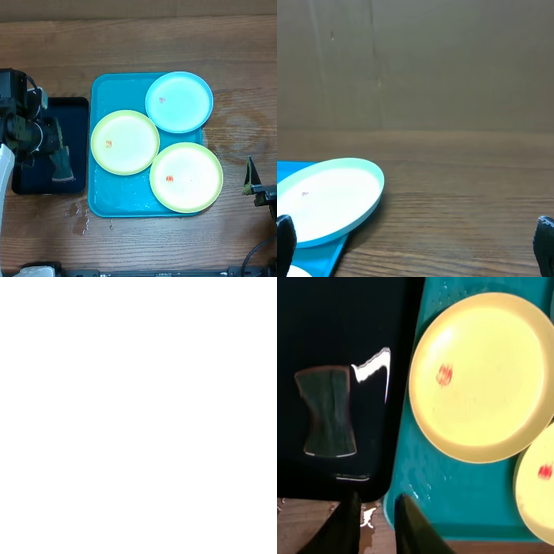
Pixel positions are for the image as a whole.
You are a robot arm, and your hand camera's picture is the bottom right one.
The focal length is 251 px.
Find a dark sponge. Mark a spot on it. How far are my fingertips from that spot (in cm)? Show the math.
Where the fingertips would meet: at (376, 505), depth ≈ 9.5 cm
Dark sponge: at (327, 411), depth ≈ 24.9 cm
Ahead = object depth - fingertip depth = 24.9 - 9.5 = 15.4 cm
Right of the fingertips ≈ -5.0 cm
Down from the fingertips ≈ -3.8 cm
Distance = sqrt(ahead^2 + right^2 + down^2) = sqrt(15.4^2 + (-5.0)^2 + (-3.8)^2) = 16.6 cm
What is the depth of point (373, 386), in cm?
27.3
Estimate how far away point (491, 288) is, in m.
0.27
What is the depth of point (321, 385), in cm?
24.1
